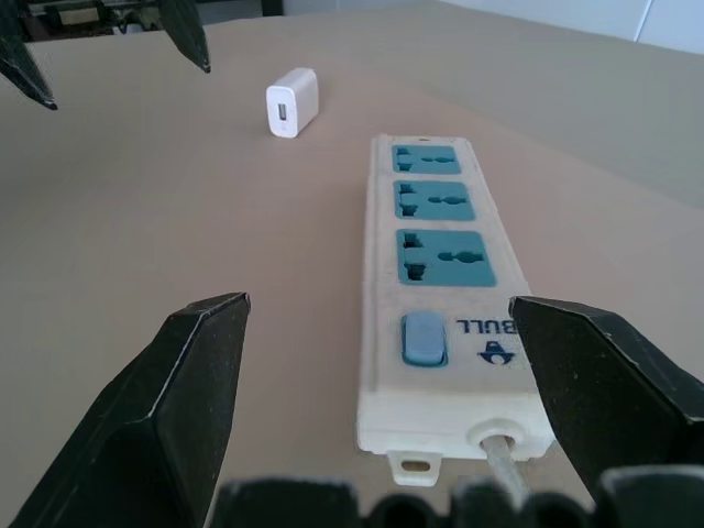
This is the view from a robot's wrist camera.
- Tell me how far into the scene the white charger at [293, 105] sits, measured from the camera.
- about 0.332 metres
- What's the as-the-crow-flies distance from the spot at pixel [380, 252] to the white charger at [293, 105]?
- about 0.210 metres
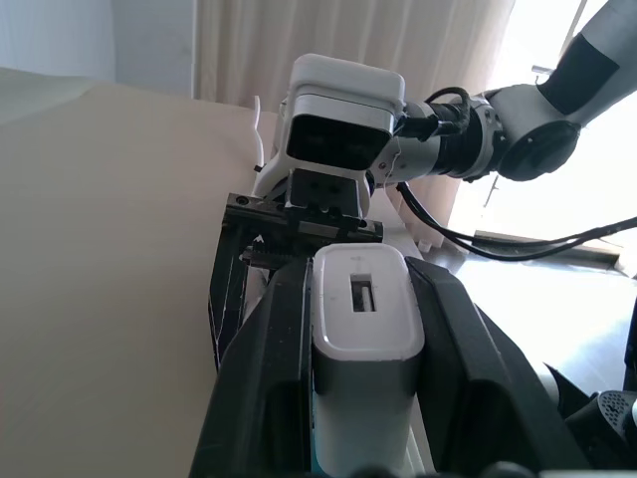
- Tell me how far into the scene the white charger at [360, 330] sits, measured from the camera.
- about 0.077 metres
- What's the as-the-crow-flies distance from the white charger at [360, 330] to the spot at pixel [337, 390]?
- about 0.013 metres
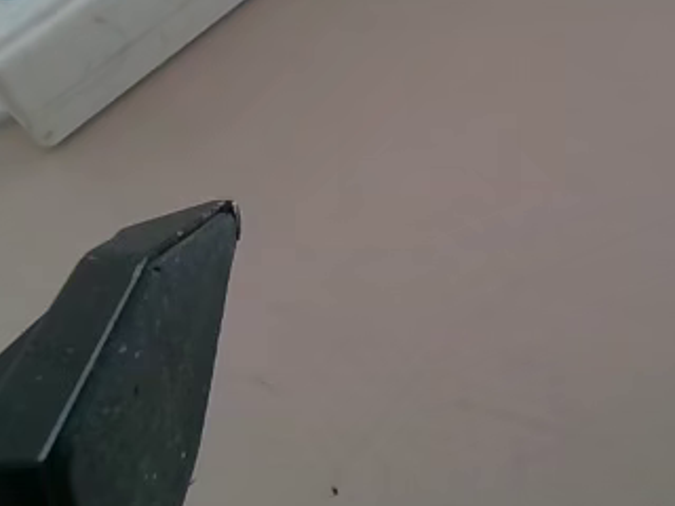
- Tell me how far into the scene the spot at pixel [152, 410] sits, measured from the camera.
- about 0.078 metres
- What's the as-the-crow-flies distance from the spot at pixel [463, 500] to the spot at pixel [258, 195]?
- about 0.084 metres
